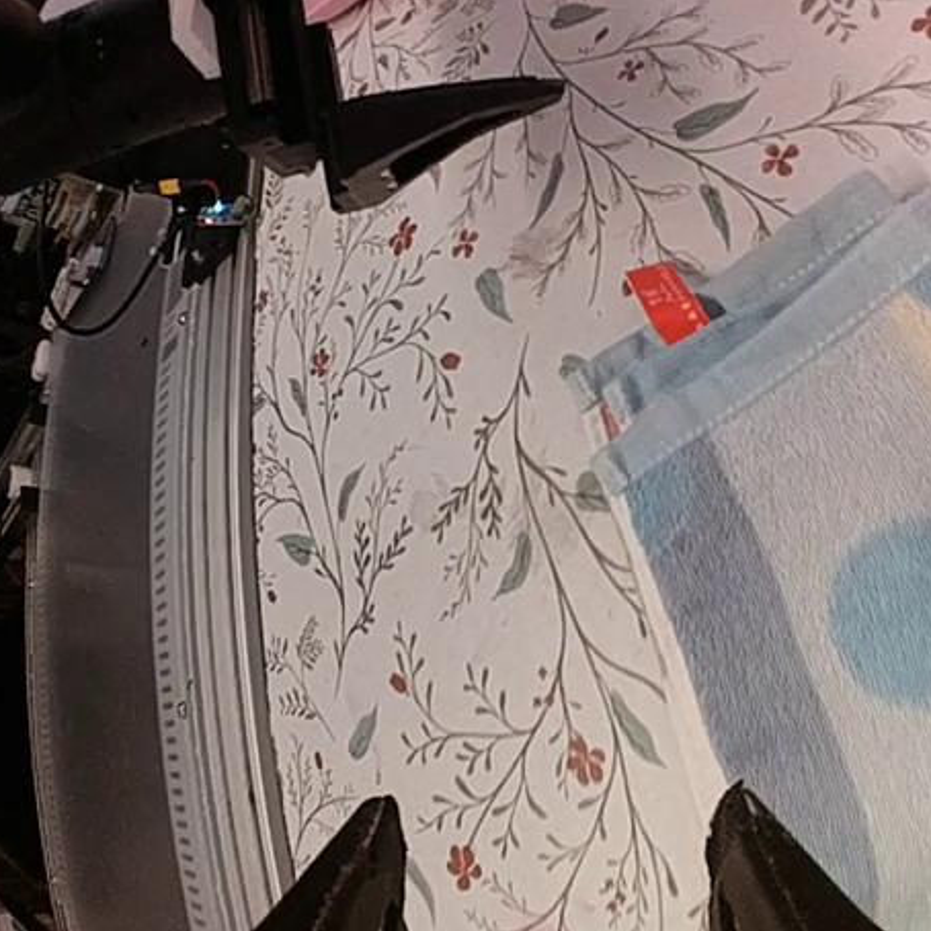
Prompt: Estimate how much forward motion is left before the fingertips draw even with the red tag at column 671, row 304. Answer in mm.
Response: Something like 141 mm.

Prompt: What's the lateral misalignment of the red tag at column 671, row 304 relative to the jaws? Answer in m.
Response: Should be 0.04 m to the right.

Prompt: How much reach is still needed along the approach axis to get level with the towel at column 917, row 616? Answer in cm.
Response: Approx. 6 cm.

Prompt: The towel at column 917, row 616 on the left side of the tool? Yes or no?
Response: no

